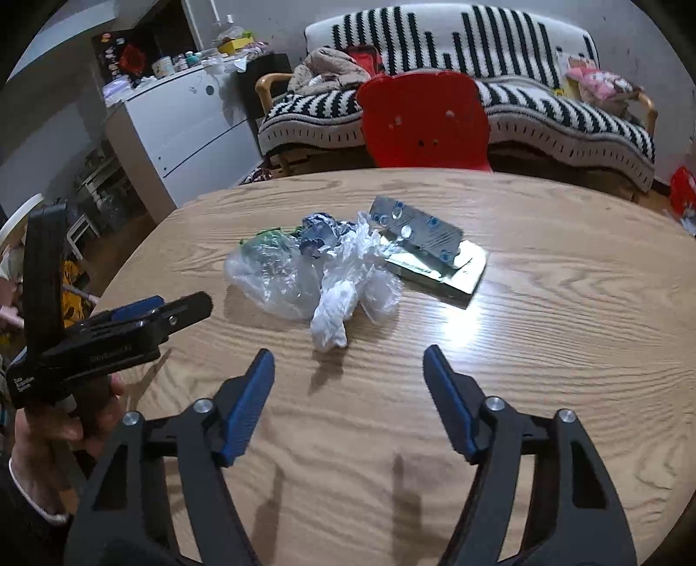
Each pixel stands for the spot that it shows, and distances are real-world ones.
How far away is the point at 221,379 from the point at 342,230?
0.167 m

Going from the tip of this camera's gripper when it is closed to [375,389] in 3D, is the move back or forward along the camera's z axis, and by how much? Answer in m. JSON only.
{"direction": "forward", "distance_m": 0.050}

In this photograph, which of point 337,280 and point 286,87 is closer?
point 337,280

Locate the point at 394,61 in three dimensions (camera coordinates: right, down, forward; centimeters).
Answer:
(22.2, -108.7, 93.8)

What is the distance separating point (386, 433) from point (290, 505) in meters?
0.085

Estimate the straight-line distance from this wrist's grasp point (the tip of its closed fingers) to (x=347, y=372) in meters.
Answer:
0.069

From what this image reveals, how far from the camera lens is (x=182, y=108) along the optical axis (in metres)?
0.909

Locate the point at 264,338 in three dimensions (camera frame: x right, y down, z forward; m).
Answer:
(-0.076, 0.047, 0.229)

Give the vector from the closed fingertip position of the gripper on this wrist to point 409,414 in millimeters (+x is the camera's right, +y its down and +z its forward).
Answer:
(40, 50, 32)

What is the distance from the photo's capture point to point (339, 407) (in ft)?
0.577

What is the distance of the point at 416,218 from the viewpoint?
0.227m

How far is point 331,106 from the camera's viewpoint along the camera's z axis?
0.812 metres

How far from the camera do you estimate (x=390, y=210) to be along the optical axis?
251 mm

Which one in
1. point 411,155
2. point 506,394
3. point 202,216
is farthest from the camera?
point 411,155

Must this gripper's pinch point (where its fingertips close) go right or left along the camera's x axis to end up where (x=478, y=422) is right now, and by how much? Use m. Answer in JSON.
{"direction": "right", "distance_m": 0.040}

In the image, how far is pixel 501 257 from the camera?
0.750 ft

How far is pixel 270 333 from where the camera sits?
231mm

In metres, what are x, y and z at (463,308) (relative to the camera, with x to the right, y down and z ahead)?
(0.093, 0.018, 0.204)

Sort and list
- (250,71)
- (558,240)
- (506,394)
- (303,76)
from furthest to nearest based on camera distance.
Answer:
1. (250,71)
2. (303,76)
3. (558,240)
4. (506,394)

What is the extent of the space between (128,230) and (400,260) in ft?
10.119

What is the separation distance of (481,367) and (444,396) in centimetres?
10.3

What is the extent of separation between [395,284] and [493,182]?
24.1 cm

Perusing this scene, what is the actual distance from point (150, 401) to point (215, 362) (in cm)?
9.8

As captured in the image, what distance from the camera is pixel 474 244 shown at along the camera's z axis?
228 mm

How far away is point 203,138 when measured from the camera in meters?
1.100

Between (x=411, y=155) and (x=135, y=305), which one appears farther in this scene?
(x=411, y=155)
